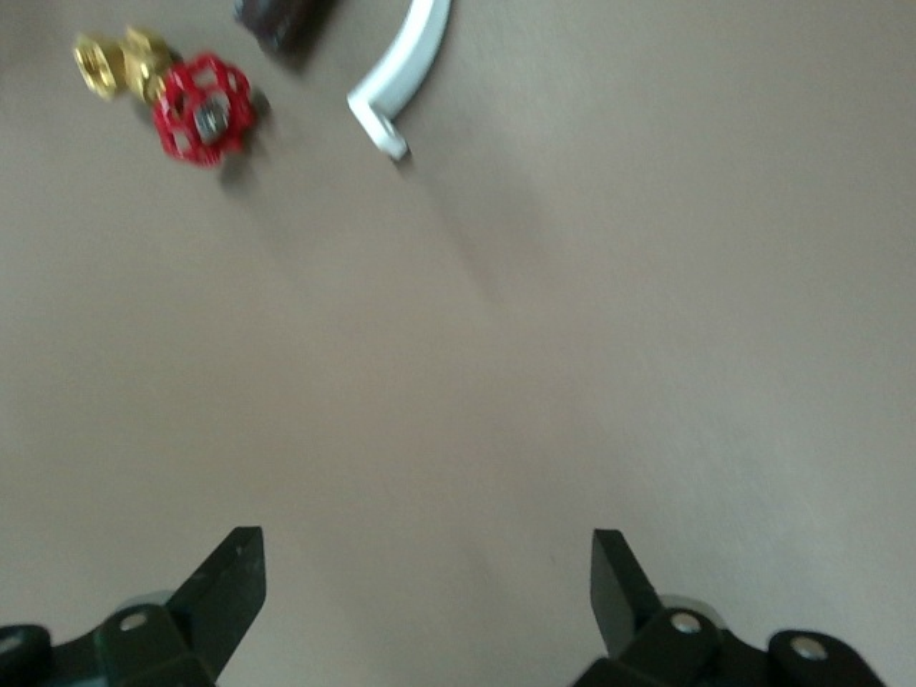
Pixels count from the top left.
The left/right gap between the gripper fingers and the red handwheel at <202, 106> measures 10.6 cm left.
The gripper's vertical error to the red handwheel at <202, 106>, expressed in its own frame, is 16.3 cm up.
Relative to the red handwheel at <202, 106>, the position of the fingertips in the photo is lower.
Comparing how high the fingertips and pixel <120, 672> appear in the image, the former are higher.
